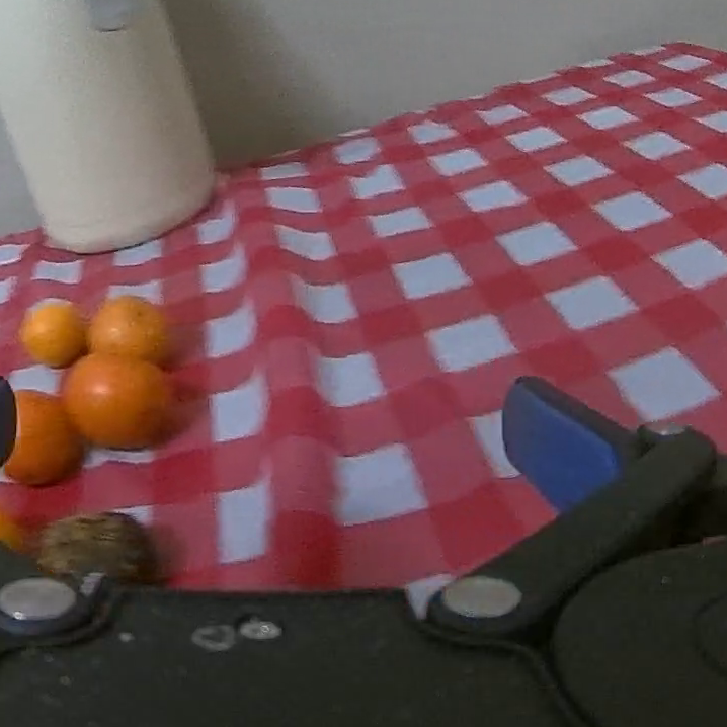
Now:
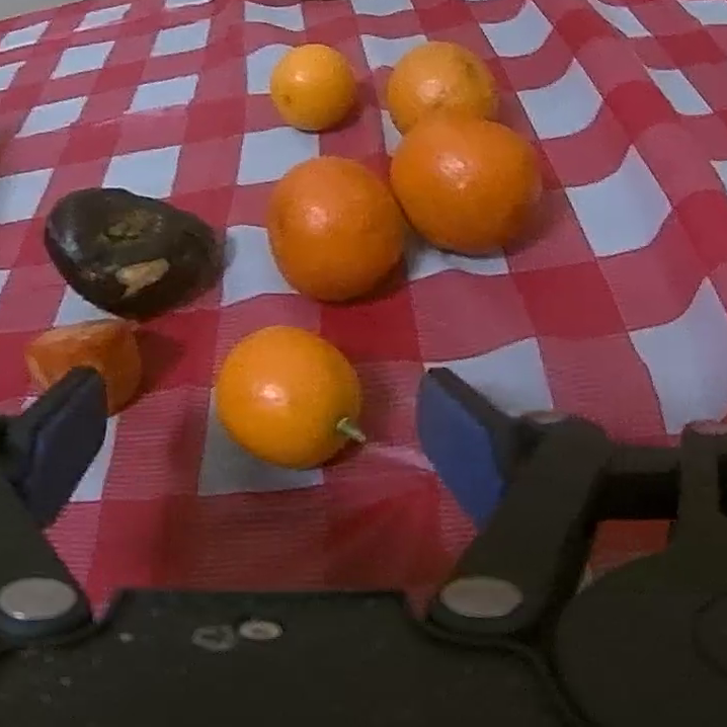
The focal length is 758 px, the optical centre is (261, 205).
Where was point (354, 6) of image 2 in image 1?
[117, 258]
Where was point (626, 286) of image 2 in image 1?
[229, 462]
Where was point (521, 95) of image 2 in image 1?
[211, 323]
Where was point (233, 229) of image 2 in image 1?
out of view
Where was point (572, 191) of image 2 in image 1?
[215, 397]
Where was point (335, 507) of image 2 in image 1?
hidden
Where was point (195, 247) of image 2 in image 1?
out of view
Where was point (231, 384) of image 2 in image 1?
out of view
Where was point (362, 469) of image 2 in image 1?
hidden
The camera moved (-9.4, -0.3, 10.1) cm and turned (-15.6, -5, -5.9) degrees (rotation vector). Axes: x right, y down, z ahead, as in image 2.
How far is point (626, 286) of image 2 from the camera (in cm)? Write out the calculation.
Match in image 1: (229, 462)
Lens distortion: too large to triangulate
Estimated depth: about 18.9 cm
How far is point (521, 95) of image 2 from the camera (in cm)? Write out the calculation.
Match in image 1: (211, 323)
Lens distortion: too large to triangulate
Estimated depth: about 27.7 cm
